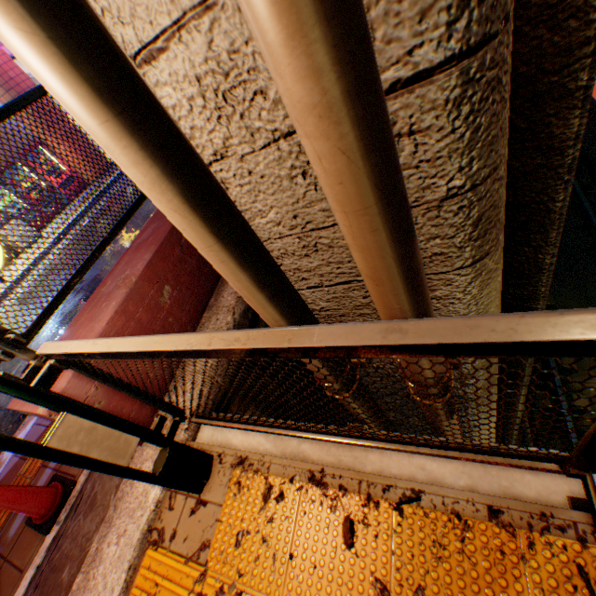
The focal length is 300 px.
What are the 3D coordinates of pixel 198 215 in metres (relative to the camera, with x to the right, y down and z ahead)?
(-0.31, -0.25, 0.92)

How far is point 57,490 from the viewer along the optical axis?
2.68 metres

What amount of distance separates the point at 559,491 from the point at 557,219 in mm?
1540

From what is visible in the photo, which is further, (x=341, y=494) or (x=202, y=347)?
(x=341, y=494)

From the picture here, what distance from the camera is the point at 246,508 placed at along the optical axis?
1743 mm

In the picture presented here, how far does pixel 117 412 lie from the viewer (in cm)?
218

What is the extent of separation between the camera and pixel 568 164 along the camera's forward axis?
1.62 m

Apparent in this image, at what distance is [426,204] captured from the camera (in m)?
1.12

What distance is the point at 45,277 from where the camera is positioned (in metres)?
8.05

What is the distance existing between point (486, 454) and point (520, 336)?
110 cm

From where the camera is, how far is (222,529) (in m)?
1.73

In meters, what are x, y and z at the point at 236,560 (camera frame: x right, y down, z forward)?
(-0.33, 1.41, 1.61)

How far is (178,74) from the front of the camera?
3.09 ft

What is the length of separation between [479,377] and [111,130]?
248 cm

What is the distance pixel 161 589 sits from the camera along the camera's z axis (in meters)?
1.69

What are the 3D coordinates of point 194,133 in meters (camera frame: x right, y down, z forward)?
(-0.38, -0.60, 1.09)

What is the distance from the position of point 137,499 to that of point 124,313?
131cm

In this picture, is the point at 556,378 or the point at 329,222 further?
the point at 556,378

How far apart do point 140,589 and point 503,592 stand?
1.88 meters

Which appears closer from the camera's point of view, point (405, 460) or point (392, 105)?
point (392, 105)

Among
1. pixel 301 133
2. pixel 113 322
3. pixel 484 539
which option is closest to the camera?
pixel 301 133

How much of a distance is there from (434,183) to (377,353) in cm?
67

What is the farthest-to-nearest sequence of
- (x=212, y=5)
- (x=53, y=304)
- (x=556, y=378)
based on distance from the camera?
(x=556, y=378) > (x=53, y=304) > (x=212, y=5)
